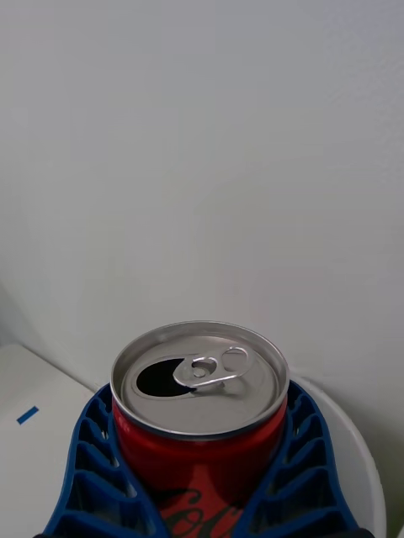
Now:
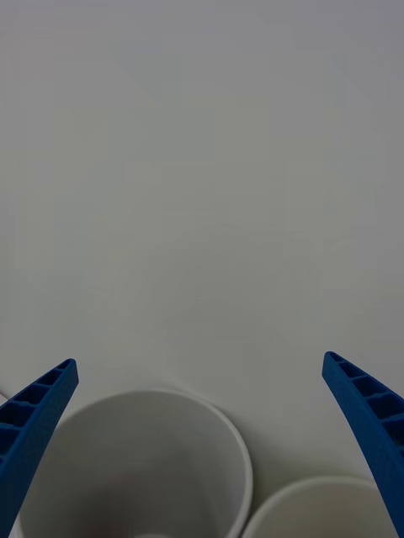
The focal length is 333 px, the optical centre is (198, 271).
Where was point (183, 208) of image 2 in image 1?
[228, 114]
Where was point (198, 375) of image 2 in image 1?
[276, 343]
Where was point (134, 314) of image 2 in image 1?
[183, 276]
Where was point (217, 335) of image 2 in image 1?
[300, 290]
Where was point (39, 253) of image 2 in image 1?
[62, 219]
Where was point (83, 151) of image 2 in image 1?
[82, 71]
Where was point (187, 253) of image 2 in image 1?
[243, 181]
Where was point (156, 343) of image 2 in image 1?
[217, 308]
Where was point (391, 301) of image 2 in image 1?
out of view
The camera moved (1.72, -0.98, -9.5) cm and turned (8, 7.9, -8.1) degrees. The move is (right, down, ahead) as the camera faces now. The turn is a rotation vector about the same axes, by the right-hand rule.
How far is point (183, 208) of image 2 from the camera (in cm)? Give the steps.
In image 1: (228, 114)
Lens distortion: small
With the camera's turn undone = (228, 114) rotated by (-8, -7.9, 8.1) degrees = (199, 171)
Parallax in y = 171 - 208 = -37 px
Pixels from centre = 171 - 271 = -100 px
Depth = (focal length × move down - pixels from centre × move ahead) / parallax = (333 × (-0.98) - (-100) × (-9.5)) / (-37) = (-326.34 - 950) / (-37) = -1276.34 / (-37) = 34.5 cm
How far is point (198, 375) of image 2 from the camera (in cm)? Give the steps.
In image 1: (276, 343)
Lens distortion: small
With the camera's turn undone = (276, 343) rotated by (-8, -7.9, 8.1) degrees = (217, 399)
Parallax in y = 399 - 375 = 24 px
Pixels from centre = 399 - 271 = 128 px
Depth = (focal length × move down - pixels from centre × move ahead) / parallax = (333 × (-0.98) - 128 × (-9.5)) / 24 = (-326.34 - (-1216)) / 24 = 889.66 / 24 = 37.1 cm
